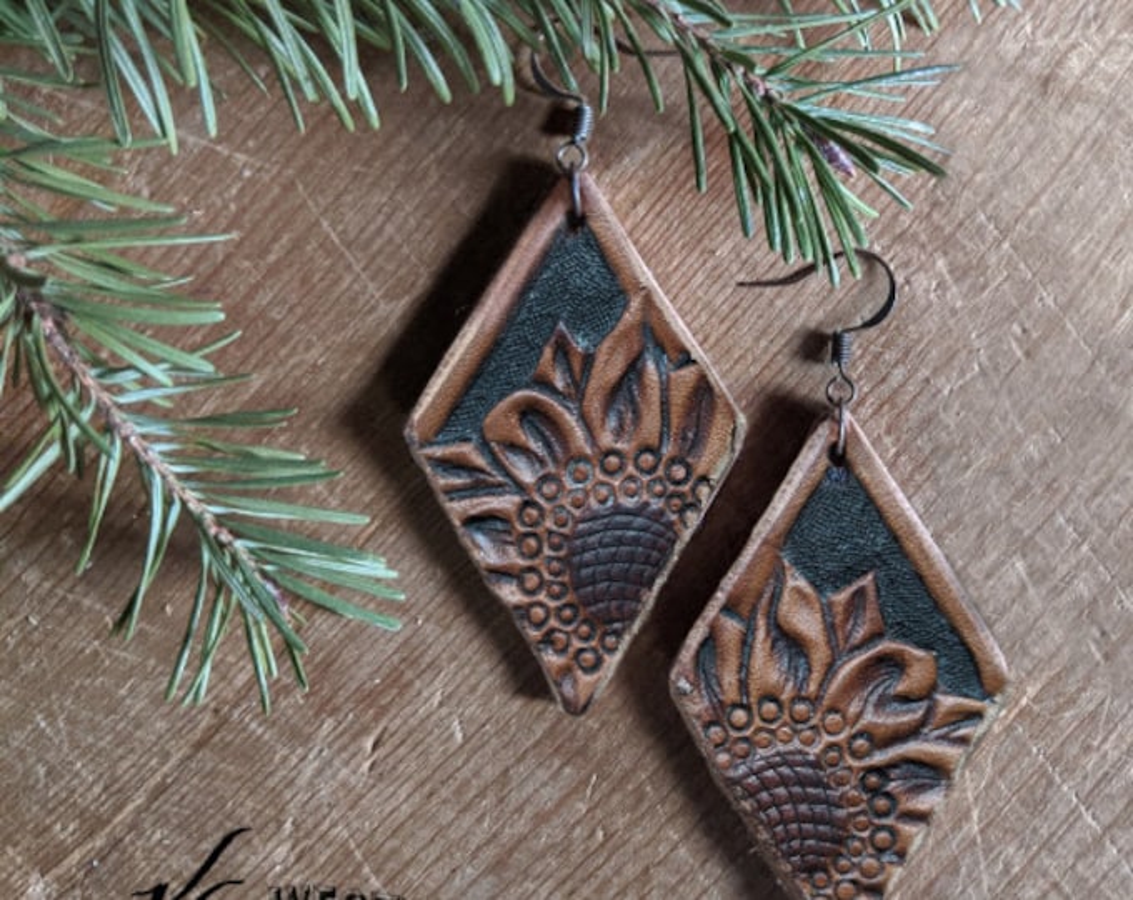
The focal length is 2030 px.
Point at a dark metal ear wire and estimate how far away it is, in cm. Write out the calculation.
Position in the image: (842, 339)
Opposite edges: (840, 250), (843, 455)
Apparent span = √((843 - 840)² + (455 - 250)²) = 205 px
True span ≈ 2.2 cm
Depth = focal length · true span / apparent span = 2030 · 2.2 / 205 = 21.8 cm
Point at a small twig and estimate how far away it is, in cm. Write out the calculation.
Position in the image: (135, 439)
Opposite edges: (12, 262), (289, 619)
Apparent span = √((289 - 12)² + (619 - 262)²) = 452 px
True span ≈ 4.2 cm
Depth = focal length · true span / apparent span = 2030 · 4.2 / 452 = 18.9 cm
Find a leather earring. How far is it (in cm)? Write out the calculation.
Position in the image: (575, 434)
Opposite edges: (570, 94), (575, 709)
Apparent span = √((575 - 570)² + (709 - 94)²) = 615 px
True span ≈ 6.5 cm
Depth = focal length · true span / apparent span = 2030 · 6.5 / 615 = 21.5 cm
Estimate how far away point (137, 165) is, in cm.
21.5
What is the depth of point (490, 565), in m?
0.215
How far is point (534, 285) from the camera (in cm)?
21.4
